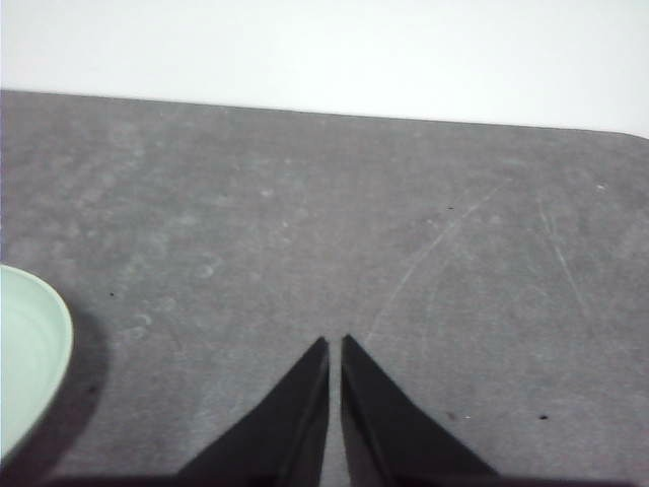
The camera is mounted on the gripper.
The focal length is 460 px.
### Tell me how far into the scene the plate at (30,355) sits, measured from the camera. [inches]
10.5

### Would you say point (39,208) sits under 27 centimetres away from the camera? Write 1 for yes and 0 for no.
0

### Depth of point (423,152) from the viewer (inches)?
23.1

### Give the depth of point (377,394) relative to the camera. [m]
0.089

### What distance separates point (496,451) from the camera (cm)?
23.9

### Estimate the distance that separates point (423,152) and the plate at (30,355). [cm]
46.8

